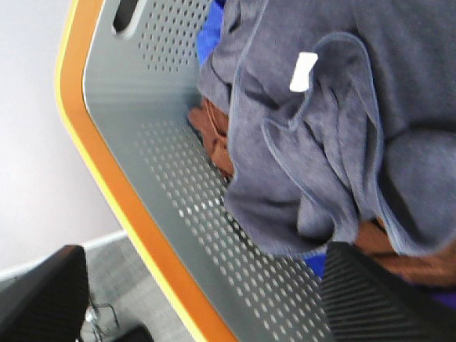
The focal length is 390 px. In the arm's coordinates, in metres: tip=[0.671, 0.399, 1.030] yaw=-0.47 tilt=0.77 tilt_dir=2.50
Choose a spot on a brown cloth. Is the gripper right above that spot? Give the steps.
Brown cloth: at (436, 269)
Going straight down, the gripper lands at: (405, 166)
Error right in the picture: about 0.026 m
Error up in the picture: about -0.072 m
Picture right, in the arm's axes = (cos(yaw), sin(yaw)) = (cos(-0.47), sin(-0.47)) = (0.892, -0.453)
Picture up, in the arm's axes = (-sin(yaw), cos(yaw)) = (0.453, 0.892)
Move = error right * picture right + error up * picture up = 0.026 * (0.892, -0.453) + (-0.072) * (0.453, 0.892) = (-0.009, -0.076) m
Goal = tip + move = (0.671, 0.399) + (-0.009, -0.076) = (0.662, 0.323) m
Distance to move = sqrt((-0.009)^2 + (-0.076)^2) = 0.077 m
Lined up (within 0.02 m)? 0.077 >= 0.02, so no
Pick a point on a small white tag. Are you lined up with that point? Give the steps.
Small white tag: at (307, 59)
Going straight down, the gripper lands at: (405, 166)
Error right in the picture: about -0.060 m
Error up in the picture: about 0.069 m
Picture right, in the arm's axes = (cos(yaw), sin(yaw)) = (cos(-0.47), sin(-0.47)) = (0.892, -0.453)
Picture up, in the arm's axes = (-sin(yaw), cos(yaw)) = (0.453, 0.892)
Move = error right * picture right + error up * picture up = -0.060 * (0.892, -0.453) + 0.069 * (0.453, 0.892) = (-0.022, 0.089) m
Goal = tip + move = (0.671, 0.399) + (-0.022, 0.089) = (0.649, 0.488) m
Distance to move = sqrt((-0.022)^2 + 0.089^2) = 0.092 m
Lined up (within 0.02 m)? 0.092 >= 0.02, so no
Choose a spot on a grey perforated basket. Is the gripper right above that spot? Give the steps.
Grey perforated basket: at (141, 69)
Going straight down, the gripper lands at: (405, 166)
Error right in the picture: about -0.254 m
Error up in the picture: about 0.061 m
Picture right, in the arm's axes = (cos(yaw), sin(yaw)) = (cos(-0.47), sin(-0.47)) = (0.892, -0.453)
Picture up, in the arm's axes = (-sin(yaw), cos(yaw)) = (0.453, 0.892)
Move = error right * picture right + error up * picture up = -0.254 * (0.892, -0.453) + 0.061 * (0.453, 0.892) = (-0.199, 0.169) m
Goal = tip + move = (0.671, 0.399) + (-0.199, 0.169) = (0.472, 0.568) m
Distance to move = sqrt((-0.199)^2 + 0.169^2) = 0.261 m
Lined up (within 0.02 m)? 0.261 >= 0.02, so no
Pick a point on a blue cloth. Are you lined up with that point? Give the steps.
Blue cloth: at (209, 35)
Going straight down, the gripper lands at: (405, 166)
Error right in the picture: about -0.212 m
Error up in the picture: about 0.097 m
Picture right, in the arm's axes = (cos(yaw), sin(yaw)) = (cos(-0.47), sin(-0.47)) = (0.892, -0.453)
Picture up, in the arm's axes = (-sin(yaw), cos(yaw)) = (0.453, 0.892)
Move = error right * picture right + error up * picture up = -0.212 * (0.892, -0.453) + 0.097 * (0.453, 0.892) = (-0.145, 0.183) m
Goal = tip + move = (0.671, 0.399) + (-0.145, 0.183) = (0.526, 0.582) m
Distance to move = sqrt((-0.145)^2 + 0.183^2) = 0.233 m
Lined up (within 0.02 m)? 0.233 >= 0.02, so no
